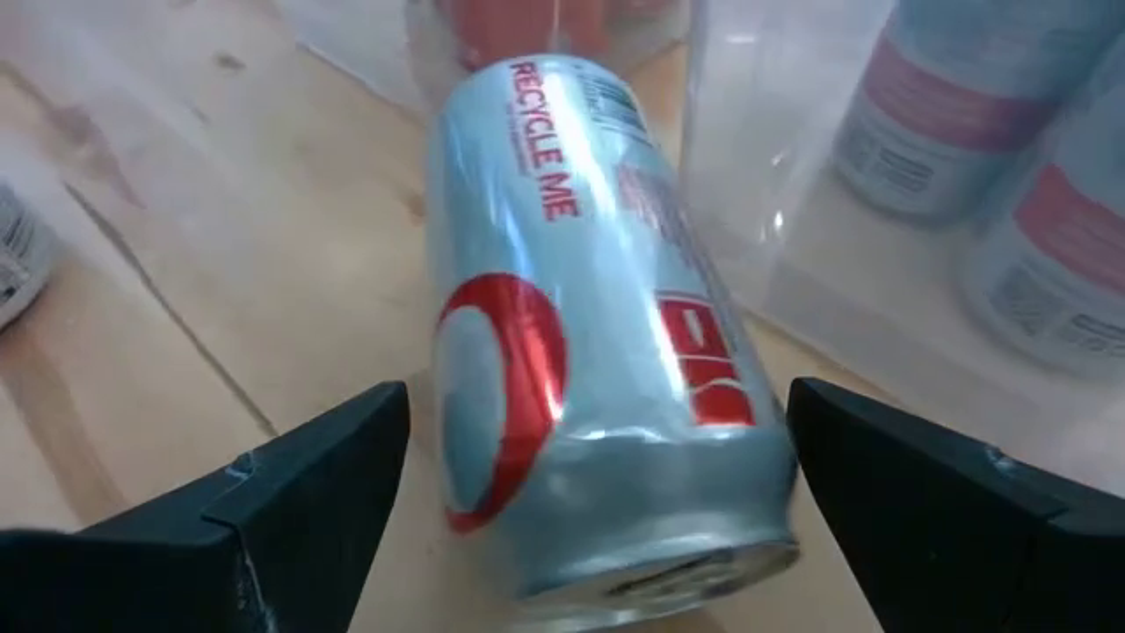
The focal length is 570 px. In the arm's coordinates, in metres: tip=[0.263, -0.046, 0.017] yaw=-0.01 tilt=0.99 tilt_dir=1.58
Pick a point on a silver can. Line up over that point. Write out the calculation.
Silver can: pixel (589, 317)
Going straight down, the gripper lands at: (615, 412)
Offset right in the picture: about -0.006 m
Offset up in the picture: about 0.004 m
Picture right, in the arm's axes = (cos(yaw), sin(yaw)) = (cos(-0.01), sin(-0.01)) = (1.000, -0.010)
Picture up, in the arm's axes = (-sin(yaw), cos(yaw)) = (0.010, 1.000)
Move = offset right * picture right + offset up * picture up = -0.006 * (1.000, -0.010) + 0.004 * (0.010, 1.000) = (-0.006, 0.004) m
New position = tip + move = (0.263, -0.046) + (-0.006, 0.004) = (0.257, -0.042) m
Distance to move = sqrt((-0.006)^2 + 0.004^2) = 0.007 m
Lined up to begin with (within 0.02 m)? 0.007 < 0.02, so yes
